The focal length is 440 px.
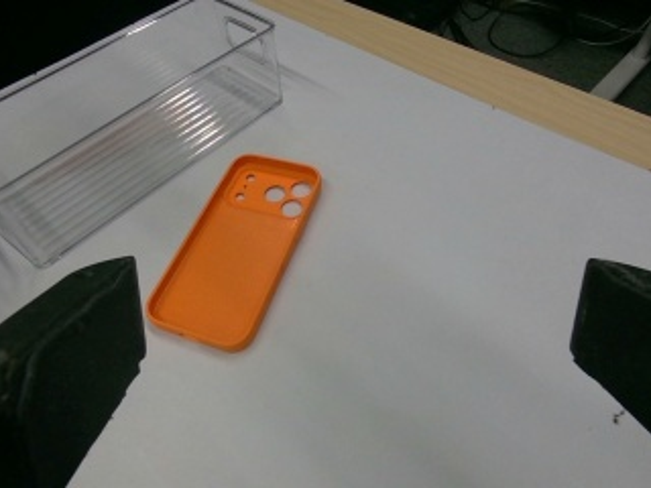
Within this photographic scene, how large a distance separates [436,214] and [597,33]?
1.646 meters

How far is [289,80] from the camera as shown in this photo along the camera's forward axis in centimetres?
43.1

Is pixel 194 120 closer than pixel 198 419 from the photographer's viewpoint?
No

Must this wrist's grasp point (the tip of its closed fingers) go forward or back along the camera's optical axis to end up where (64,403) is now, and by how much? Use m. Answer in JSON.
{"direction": "back", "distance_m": 0.054}

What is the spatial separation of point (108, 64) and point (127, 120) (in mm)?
182

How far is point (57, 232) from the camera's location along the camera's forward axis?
1.092 ft

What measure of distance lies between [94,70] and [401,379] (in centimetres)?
42.8

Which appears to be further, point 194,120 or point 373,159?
point 194,120

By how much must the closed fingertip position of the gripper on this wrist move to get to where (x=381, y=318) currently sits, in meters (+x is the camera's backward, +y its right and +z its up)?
(-0.167, 0.029, -0.040)

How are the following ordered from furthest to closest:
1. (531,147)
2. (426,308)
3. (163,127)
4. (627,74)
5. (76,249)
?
(627,74), (163,127), (531,147), (76,249), (426,308)

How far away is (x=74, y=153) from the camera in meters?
0.283

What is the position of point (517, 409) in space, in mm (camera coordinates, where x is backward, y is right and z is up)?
(-243, 105, -91)

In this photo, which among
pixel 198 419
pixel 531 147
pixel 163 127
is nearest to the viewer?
pixel 198 419

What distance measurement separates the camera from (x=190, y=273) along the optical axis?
0.306 meters

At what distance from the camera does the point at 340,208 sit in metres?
0.334

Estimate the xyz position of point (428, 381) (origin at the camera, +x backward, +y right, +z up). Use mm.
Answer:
(-255, 59, -79)

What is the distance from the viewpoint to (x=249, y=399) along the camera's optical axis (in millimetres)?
254

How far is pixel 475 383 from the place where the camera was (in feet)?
0.831

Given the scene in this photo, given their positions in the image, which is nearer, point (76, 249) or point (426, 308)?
point (426, 308)

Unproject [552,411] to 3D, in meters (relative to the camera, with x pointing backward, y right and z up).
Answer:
(-0.242, 0.123, -0.091)

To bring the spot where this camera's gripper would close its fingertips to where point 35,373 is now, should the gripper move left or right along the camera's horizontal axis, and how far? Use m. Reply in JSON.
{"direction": "left", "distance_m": 0.042}

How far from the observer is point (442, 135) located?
37.3 centimetres

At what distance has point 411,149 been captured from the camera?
36.5 centimetres

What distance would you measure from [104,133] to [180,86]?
2.58 inches

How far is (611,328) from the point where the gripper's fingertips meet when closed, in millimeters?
56

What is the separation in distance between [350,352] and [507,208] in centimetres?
15.9

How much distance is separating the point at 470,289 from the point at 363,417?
0.108 m
